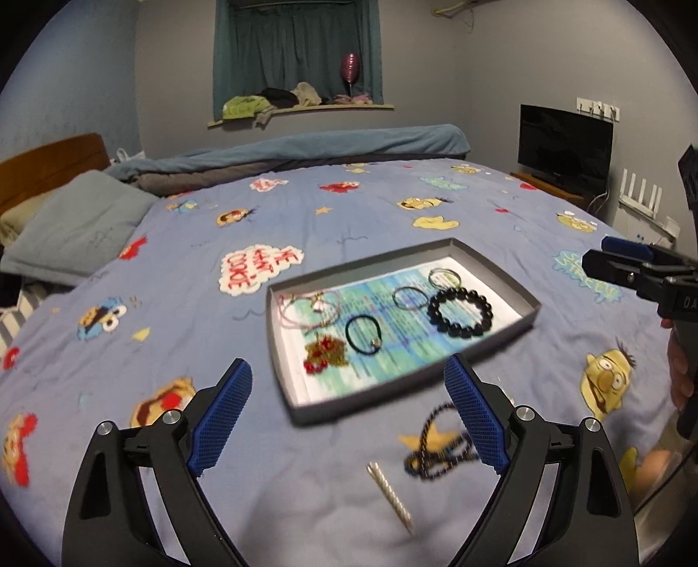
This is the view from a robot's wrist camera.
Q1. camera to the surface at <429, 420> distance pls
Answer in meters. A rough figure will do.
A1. 0.21 m

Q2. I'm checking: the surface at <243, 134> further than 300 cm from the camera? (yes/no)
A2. no

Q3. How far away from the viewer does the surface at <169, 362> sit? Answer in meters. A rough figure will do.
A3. 0.27 m

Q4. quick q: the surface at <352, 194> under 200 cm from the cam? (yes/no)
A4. yes

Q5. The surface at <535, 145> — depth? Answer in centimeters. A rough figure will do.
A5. 124 cm

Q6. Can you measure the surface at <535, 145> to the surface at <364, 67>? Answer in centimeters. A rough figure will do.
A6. 173 cm

